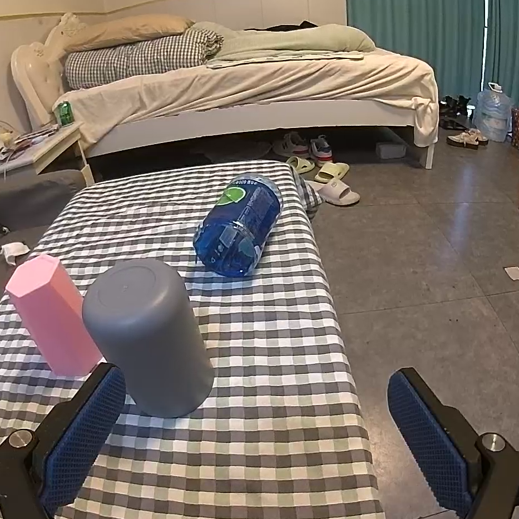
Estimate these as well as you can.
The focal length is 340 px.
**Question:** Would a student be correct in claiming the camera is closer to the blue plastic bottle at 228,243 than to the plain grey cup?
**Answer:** no

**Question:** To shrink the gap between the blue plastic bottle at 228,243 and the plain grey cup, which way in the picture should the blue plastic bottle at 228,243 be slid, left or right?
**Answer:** left

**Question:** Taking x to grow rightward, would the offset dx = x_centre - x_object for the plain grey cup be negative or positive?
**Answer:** positive

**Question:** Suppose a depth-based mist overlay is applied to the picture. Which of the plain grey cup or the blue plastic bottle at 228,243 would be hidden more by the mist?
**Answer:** the blue plastic bottle

